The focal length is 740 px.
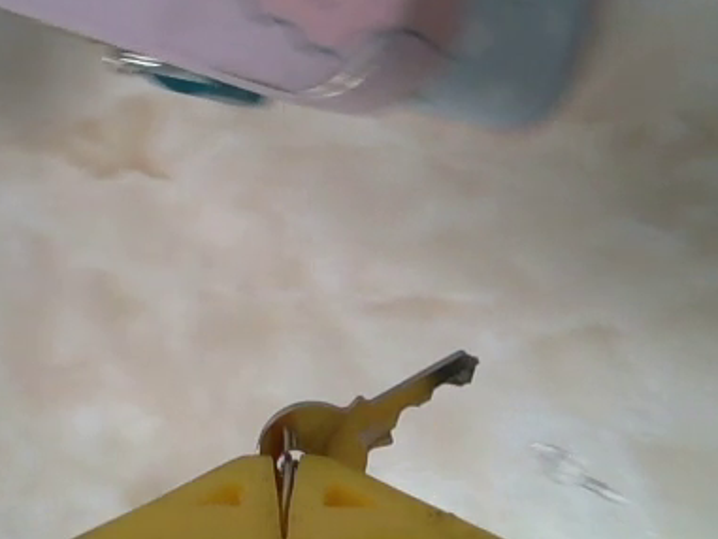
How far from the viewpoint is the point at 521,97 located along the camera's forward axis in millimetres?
140

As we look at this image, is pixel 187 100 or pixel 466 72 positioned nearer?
pixel 466 72

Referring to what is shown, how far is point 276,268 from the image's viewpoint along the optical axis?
19.9 cm

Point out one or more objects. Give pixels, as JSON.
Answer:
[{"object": "key", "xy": [374, 409]}]

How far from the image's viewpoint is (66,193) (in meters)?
0.25

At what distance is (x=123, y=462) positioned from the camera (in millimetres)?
236

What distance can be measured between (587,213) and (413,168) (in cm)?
4.1

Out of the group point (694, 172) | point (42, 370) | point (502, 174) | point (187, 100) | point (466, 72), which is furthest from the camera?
point (42, 370)

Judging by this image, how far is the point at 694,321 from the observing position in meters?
0.14

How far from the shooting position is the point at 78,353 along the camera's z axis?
0.25 metres

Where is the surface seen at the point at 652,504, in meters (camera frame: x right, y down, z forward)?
(0.056, 0.045, 0.151)

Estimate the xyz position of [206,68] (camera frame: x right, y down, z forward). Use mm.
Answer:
(-23, -30, 109)

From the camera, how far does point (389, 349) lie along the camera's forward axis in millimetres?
181

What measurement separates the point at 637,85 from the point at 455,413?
0.08 metres

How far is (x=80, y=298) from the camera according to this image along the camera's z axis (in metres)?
0.24

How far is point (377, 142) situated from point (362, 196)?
1.4cm

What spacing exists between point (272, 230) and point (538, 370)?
0.254 feet

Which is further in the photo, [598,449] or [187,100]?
[187,100]
